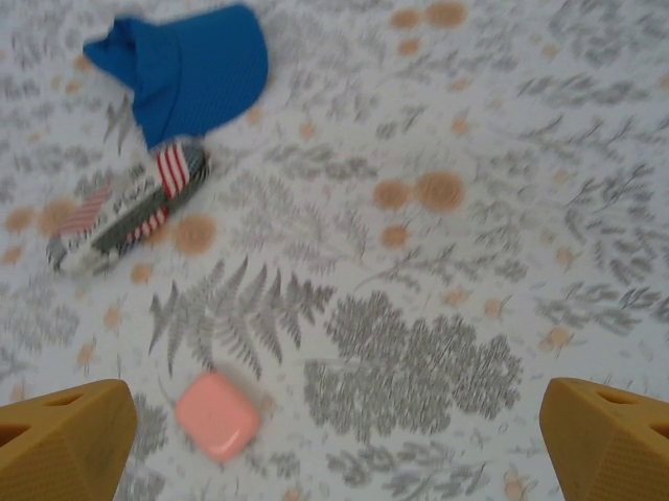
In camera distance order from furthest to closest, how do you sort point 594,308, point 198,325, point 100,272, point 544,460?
point 100,272 > point 198,325 > point 594,308 > point 544,460

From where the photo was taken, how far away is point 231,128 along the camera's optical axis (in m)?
0.401

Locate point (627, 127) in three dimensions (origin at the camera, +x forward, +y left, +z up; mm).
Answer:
(341, -244, 102)

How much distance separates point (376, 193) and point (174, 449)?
0.255 m

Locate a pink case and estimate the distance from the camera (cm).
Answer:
[216,415], 28.8 cm

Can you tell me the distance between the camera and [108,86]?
447mm

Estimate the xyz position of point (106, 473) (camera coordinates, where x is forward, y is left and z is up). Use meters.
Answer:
(0.085, 0.048, -0.046)

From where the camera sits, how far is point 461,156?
354 millimetres

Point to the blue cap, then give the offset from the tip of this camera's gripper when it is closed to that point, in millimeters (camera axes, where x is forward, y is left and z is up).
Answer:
(183, 73), offset (292, 144, 200)

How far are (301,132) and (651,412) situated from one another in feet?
1.165

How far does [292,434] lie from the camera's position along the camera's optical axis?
0.965ft

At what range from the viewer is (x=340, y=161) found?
370 mm

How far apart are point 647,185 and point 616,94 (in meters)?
0.090

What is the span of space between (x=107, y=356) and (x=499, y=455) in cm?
30.7

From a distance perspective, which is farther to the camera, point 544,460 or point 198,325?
point 198,325

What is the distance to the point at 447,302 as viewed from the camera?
31.1cm

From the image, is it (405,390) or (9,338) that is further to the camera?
(9,338)

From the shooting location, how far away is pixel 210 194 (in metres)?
0.377

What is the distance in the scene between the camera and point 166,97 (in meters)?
0.382
